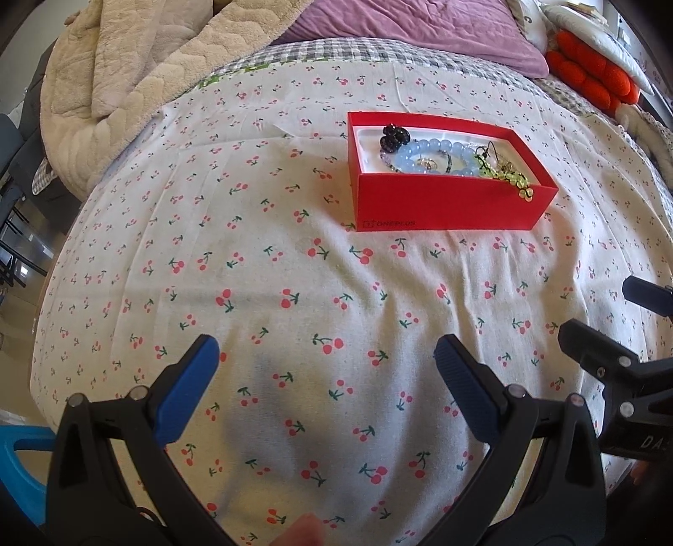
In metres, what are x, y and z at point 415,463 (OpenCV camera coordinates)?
(0.052, 0.115, 0.111)

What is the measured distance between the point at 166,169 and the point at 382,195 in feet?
0.901

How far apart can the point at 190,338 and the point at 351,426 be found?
0.399 ft

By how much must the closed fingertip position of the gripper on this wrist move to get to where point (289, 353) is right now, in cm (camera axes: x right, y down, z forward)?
(-2.2, 2.0, 2.2)

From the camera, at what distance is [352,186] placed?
208 mm

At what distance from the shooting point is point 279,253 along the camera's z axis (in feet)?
0.619

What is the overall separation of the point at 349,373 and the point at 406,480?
0.079 meters

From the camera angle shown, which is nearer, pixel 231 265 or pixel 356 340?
pixel 356 340

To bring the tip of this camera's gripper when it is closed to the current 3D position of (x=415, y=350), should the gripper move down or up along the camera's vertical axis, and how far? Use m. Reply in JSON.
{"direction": "down", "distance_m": 0.019}

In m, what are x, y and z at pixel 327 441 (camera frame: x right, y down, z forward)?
(0.001, 0.100, 0.122)

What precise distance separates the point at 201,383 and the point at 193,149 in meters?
0.296

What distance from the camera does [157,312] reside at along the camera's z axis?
6.76 inches

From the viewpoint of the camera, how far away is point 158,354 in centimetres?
15.4

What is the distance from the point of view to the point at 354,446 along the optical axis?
0.120 meters

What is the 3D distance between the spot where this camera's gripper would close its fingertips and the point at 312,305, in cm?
3.9

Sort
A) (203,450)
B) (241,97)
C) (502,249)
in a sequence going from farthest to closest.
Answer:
(241,97) → (502,249) → (203,450)

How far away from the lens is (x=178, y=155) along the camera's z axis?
0.919 ft

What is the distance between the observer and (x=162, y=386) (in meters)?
0.066

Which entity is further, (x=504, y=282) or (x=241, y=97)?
(x=241, y=97)

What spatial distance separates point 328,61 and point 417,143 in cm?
25.5

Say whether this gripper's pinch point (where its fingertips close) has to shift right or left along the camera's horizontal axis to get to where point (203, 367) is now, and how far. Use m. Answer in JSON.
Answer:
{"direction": "left", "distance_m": 0.049}

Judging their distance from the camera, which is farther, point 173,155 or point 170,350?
point 173,155

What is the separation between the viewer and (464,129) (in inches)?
7.86

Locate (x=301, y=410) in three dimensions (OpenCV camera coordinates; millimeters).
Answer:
(-14, 84, 133)

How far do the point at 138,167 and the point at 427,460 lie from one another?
47.2cm

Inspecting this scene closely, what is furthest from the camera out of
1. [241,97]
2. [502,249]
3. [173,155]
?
[241,97]

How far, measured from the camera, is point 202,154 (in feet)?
0.873
